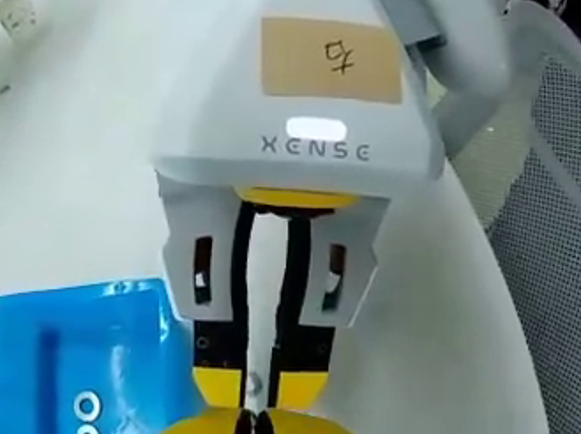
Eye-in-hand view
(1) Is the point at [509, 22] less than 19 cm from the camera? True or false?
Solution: false
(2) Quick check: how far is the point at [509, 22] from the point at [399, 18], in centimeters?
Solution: 27.0 cm
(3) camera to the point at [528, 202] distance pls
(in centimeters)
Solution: 28.9 cm
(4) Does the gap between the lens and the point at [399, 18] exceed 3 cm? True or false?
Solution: true
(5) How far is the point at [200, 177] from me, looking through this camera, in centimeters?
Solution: 6.7 cm
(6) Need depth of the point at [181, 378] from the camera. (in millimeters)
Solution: 177 mm
